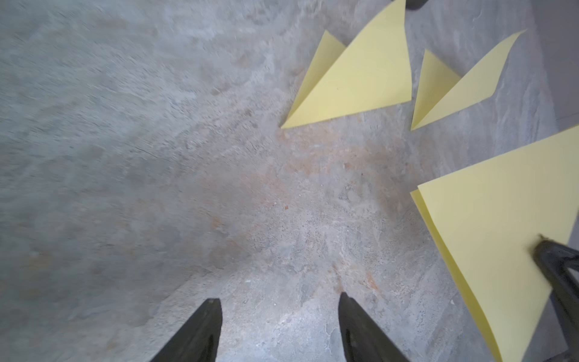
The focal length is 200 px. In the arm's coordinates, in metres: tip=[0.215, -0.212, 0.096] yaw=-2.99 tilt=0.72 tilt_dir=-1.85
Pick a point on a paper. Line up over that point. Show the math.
Paper: at (501, 234)
Spot straight below the gripper: (249, 269)
Error right in the picture ≈ 0.189 m
Error up in the picture ≈ 0.026 m
Picture right, in the arm's axes = (cos(yaw), sin(yaw)) = (cos(-2.99), sin(-2.99)) = (-0.989, -0.151)
Picture up, in the arm's axes = (-sin(yaw), cos(yaw)) = (0.151, -0.989)
Move = error right × picture right + error up × picture up = 0.189 × (-0.989, -0.151) + 0.026 × (0.151, -0.989) = (-0.183, -0.054) m
New position = tip + move = (0.215, -0.212) + (-0.183, -0.054) = (0.032, -0.266) m
Distance to move = √((-0.183)² + (-0.054)²) = 0.191 m
Lined up already (within 0.02 m)? 0.191 ≥ 0.02, so no
